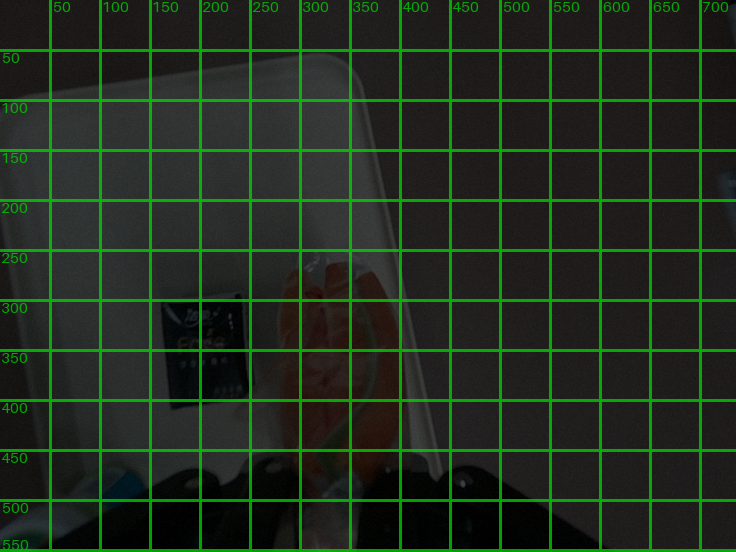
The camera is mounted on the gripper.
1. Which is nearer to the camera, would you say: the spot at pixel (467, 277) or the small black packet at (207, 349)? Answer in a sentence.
In this photo, of the spot at pixel (467, 277) and the small black packet at (207, 349), the one closer to the camera is the small black packet at (207, 349).
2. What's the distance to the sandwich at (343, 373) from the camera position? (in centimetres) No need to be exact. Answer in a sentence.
From where the picture was taken, the sandwich at (343, 373) is about 13 centimeters away.
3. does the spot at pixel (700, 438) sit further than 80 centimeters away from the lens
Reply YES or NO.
NO
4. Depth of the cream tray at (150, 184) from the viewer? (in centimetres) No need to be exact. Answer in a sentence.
Along the camera's viewing axis, the cream tray at (150, 184) is 33 centimeters out.
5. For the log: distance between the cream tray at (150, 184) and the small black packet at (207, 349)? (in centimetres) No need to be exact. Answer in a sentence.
Taking depth into account, the cream tray at (150, 184) and the small black packet at (207, 349) are 13 centimeters apart.
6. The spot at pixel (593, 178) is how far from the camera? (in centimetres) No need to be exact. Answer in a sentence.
The spot at pixel (593, 178) has a depth from the camera of 36 centimeters.
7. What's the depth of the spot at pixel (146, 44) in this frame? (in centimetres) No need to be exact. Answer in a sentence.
The depth of the spot at pixel (146, 44) is 33 centimeters.
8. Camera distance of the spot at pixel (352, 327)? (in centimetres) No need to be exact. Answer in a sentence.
The photo places the spot at pixel (352, 327) at a depth of 14 centimeters.
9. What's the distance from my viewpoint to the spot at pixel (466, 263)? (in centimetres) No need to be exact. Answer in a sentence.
The depth at the spot at pixel (466, 263) is 35 centimeters.
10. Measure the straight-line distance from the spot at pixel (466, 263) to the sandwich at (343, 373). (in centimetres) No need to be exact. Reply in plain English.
Straight-line distance, the spot at pixel (466, 263) to the sandwich at (343, 373): 24 centimeters.
